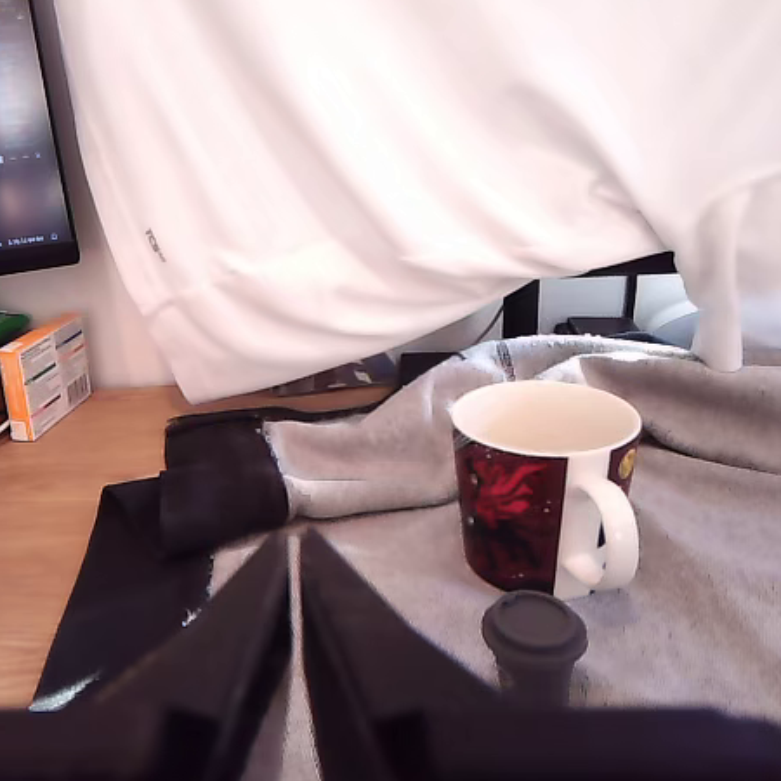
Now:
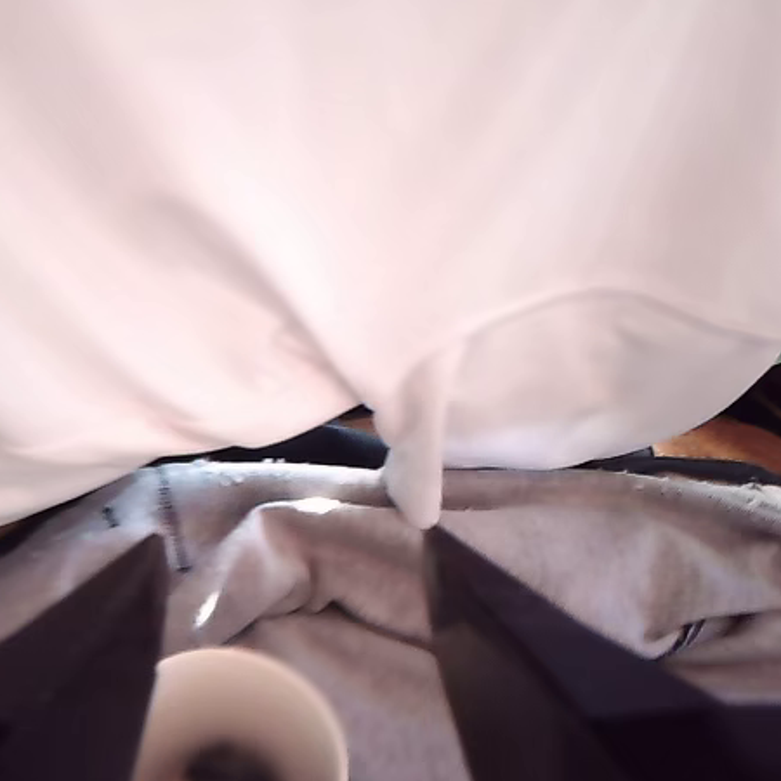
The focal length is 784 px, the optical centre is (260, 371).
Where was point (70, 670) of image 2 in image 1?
on the gripper
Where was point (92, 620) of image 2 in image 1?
on the gripper
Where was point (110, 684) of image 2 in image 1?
on the gripper
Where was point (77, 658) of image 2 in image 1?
on the gripper
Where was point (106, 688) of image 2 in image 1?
on the gripper
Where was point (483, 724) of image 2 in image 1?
on the gripper
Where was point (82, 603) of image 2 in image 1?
on the gripper
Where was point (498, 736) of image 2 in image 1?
on the gripper
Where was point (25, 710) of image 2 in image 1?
on the gripper
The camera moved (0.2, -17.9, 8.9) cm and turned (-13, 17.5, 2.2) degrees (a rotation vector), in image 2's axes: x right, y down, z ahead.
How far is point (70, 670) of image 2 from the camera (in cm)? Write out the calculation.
Same point in image 1: it moves with the camera, so can't triangulate
Estimated depth ≈ 8.9 cm
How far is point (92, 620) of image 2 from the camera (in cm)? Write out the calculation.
Same point in image 1: it moves with the camera, so can't triangulate
Estimated depth ≈ 10.0 cm
